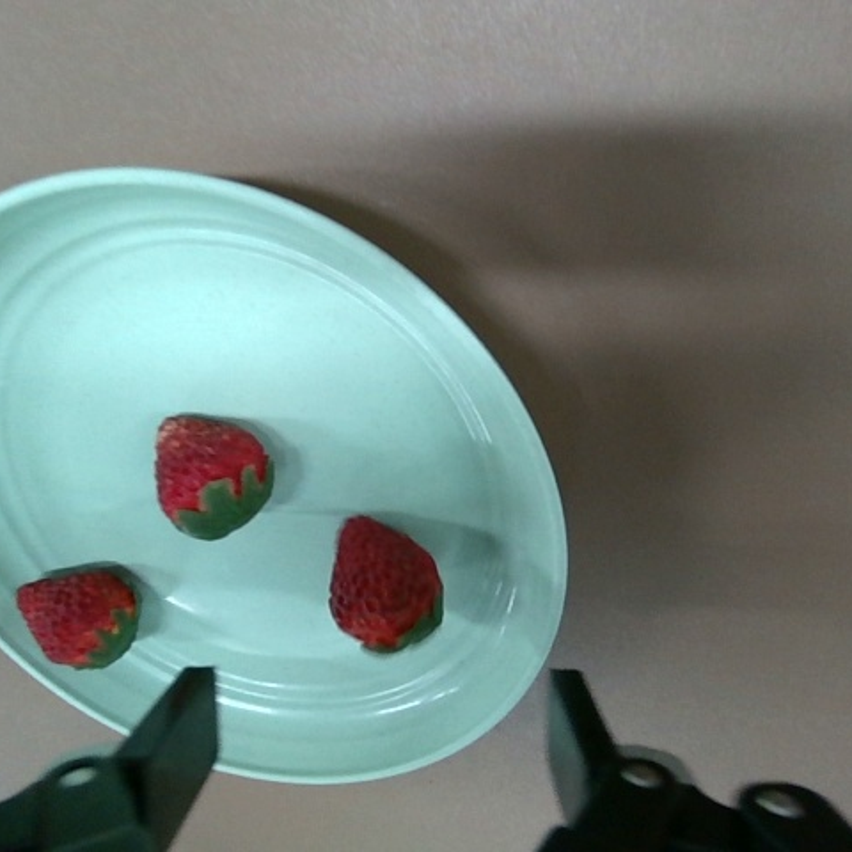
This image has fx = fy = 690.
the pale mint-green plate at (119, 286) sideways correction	0.071 m left
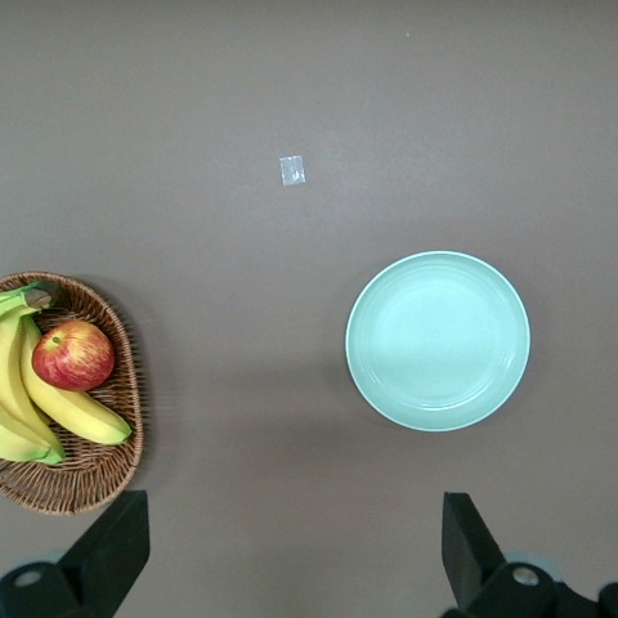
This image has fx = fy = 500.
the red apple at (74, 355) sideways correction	0.252 m left
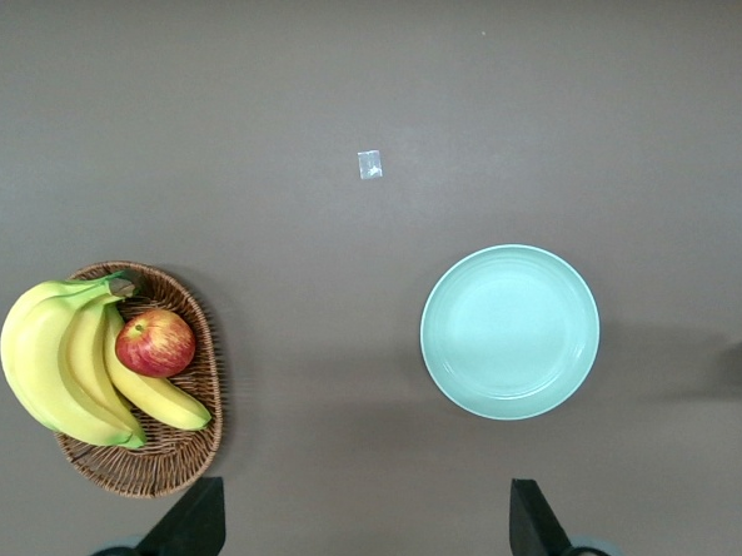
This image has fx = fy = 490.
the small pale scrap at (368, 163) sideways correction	0.025 m left
